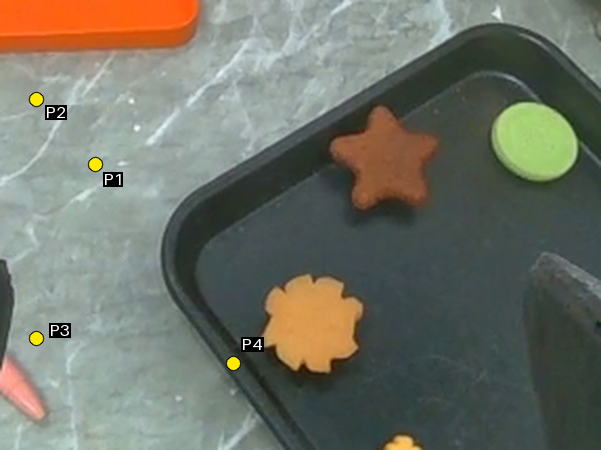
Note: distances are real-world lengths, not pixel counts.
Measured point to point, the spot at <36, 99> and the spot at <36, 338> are 12.1 centimetres apart.
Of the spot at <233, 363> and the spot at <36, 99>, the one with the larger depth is the spot at <36, 99>.
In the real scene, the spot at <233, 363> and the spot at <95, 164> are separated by 12.5 centimetres, point to point.
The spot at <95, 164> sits 42.6 centimetres from the camera.
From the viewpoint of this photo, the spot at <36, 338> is 38.7 centimetres away.
